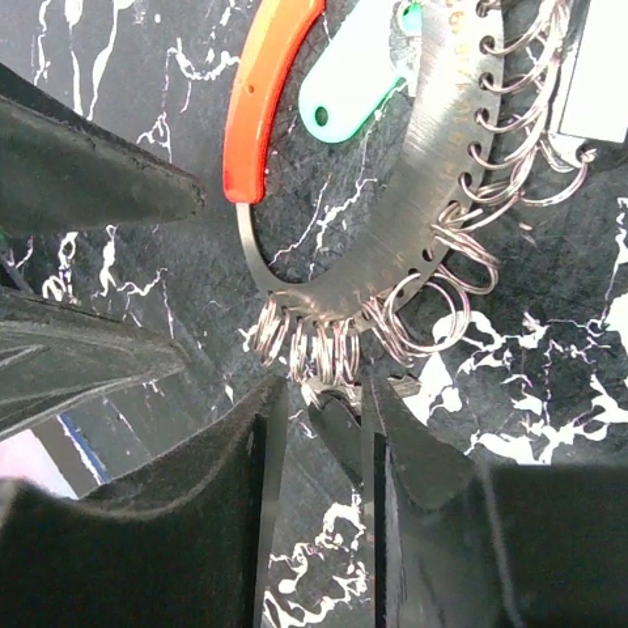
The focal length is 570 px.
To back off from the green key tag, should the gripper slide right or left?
Left
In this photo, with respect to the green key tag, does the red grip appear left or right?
Left
